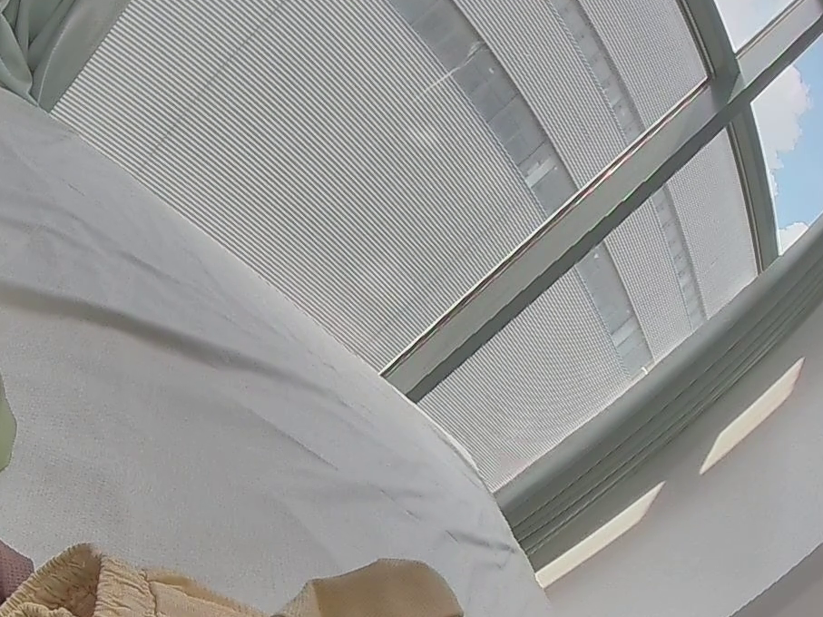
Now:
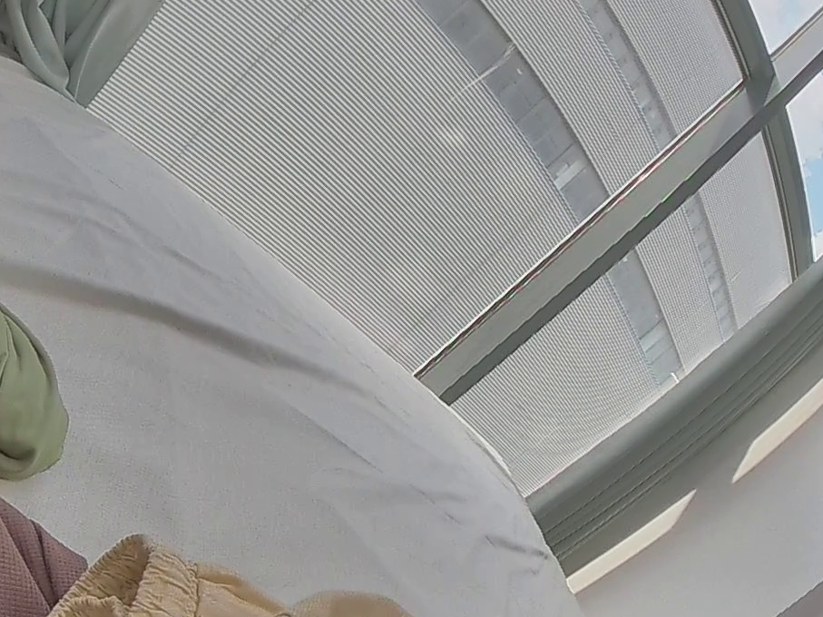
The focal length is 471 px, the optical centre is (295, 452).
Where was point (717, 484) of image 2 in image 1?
[684, 475]
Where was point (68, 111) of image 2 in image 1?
[30, 116]
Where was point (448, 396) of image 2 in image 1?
[416, 392]
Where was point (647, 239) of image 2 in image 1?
[615, 234]
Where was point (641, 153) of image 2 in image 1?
[609, 149]
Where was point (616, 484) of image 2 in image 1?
[584, 477]
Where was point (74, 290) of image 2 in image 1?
[28, 299]
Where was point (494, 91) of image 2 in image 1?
[465, 90]
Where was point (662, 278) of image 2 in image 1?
[632, 271]
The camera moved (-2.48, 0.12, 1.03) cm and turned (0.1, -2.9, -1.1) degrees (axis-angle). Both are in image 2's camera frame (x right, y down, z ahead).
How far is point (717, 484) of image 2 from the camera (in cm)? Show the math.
Match in image 1: (684, 475)
Lens distortion: too large to triangulate
Depth ≈ 160.9 cm
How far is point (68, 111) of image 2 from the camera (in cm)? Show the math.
Match in image 1: (30, 116)
Lens distortion: too large to triangulate
Depth ≈ 73.7 cm
